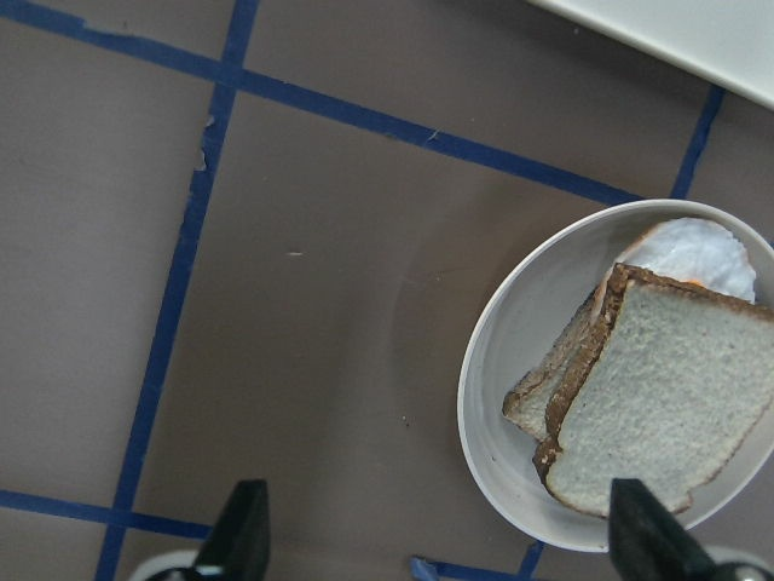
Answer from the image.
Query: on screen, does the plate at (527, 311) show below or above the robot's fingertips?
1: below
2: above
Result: 2
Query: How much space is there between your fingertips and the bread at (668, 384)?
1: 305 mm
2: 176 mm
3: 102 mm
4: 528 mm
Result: 2
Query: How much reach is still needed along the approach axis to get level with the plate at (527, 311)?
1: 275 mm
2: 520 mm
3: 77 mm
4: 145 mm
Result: 4
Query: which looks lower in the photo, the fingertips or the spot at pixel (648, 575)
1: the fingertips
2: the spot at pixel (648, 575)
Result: 2
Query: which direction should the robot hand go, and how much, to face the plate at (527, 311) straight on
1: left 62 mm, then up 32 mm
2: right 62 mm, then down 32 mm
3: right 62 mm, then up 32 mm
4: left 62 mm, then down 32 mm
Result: 3
